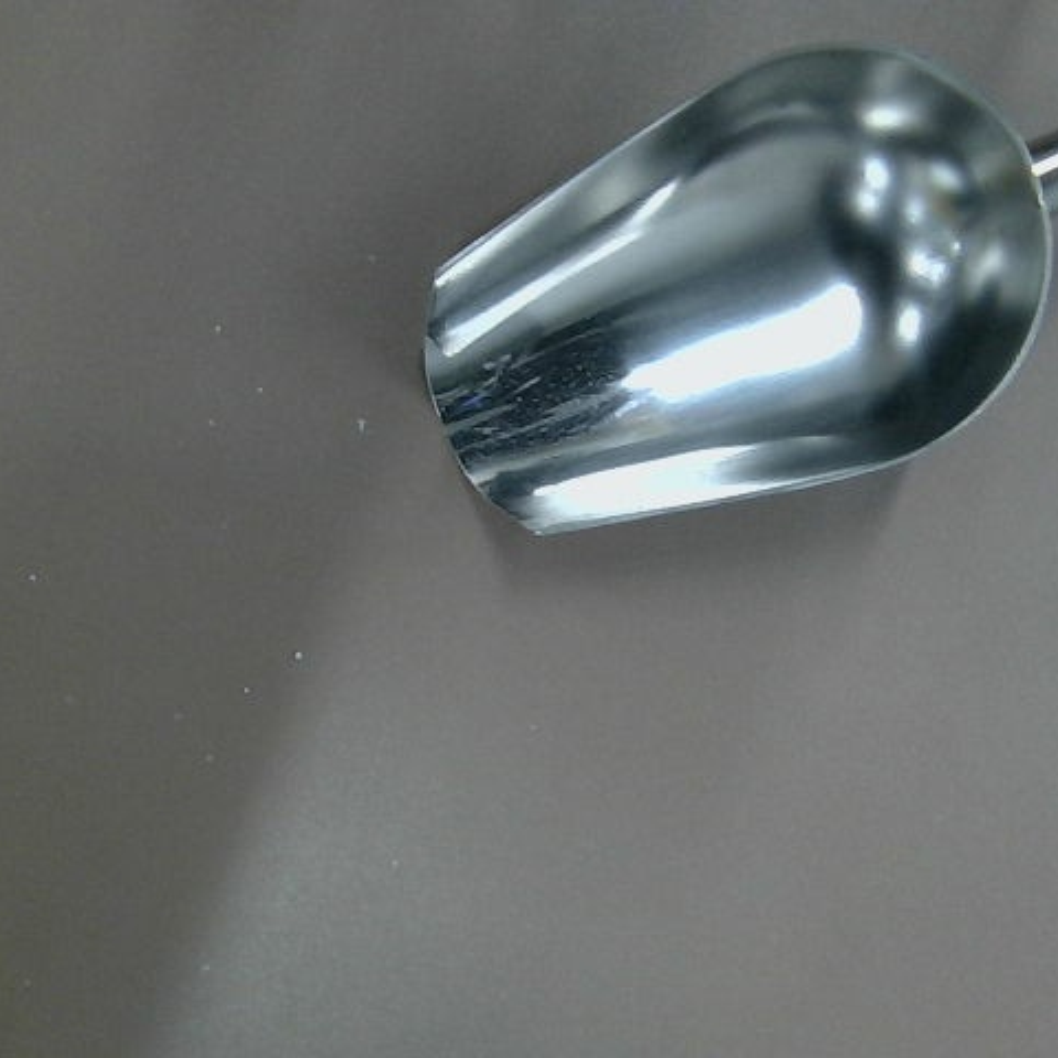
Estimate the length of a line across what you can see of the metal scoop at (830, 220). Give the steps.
Actual size ≈ 9.6 cm
Edges: (747, 69), (947, 432)
Apparent size = √((947 − 747)² + (432 − 69)²) = 414 px
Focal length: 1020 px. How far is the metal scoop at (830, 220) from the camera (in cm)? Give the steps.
Distance from the camera = focal length × actual size / apparent size = 1020 × 9.6 / 414 = 23.7 cm
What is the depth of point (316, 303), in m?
0.264
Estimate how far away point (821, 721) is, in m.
0.278
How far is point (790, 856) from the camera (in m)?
0.278
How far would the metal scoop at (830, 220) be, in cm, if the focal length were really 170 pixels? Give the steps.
Distance from the camera = focal length × actual size / apparent size = 170 × 9.6 / 414 = 3.9 cm
